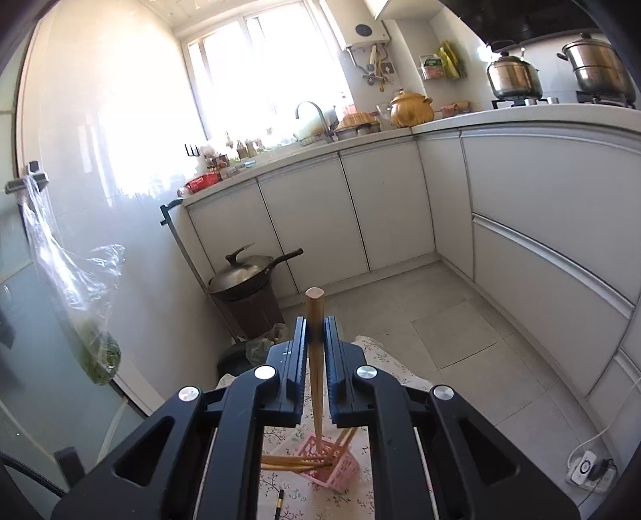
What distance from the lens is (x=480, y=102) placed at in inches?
37.45

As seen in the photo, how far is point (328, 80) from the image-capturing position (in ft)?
4.494

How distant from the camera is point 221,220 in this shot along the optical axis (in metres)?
1.150

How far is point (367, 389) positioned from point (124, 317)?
77.2 cm

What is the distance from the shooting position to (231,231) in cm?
117.6

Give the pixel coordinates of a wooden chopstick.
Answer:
(316, 359)

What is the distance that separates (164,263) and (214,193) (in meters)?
0.435

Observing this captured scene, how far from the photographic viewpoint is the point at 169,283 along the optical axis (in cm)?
85.2

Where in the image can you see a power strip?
[597, 485]

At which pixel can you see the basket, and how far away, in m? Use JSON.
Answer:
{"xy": [333, 470], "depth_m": 0.259}

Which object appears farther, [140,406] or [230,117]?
[230,117]

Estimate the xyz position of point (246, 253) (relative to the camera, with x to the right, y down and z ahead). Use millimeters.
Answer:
(-346, -55, 1204)

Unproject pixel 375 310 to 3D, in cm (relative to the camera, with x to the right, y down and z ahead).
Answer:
(28.8, 22.1, 115.5)

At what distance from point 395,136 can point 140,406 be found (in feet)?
4.519

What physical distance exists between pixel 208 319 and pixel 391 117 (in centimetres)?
133.2

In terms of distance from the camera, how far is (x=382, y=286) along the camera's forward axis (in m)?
1.322

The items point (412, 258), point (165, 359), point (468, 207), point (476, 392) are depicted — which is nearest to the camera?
point (476, 392)

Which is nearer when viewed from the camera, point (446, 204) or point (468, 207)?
point (468, 207)

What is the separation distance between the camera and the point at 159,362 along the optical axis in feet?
2.124

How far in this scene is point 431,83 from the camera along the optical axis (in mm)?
1076
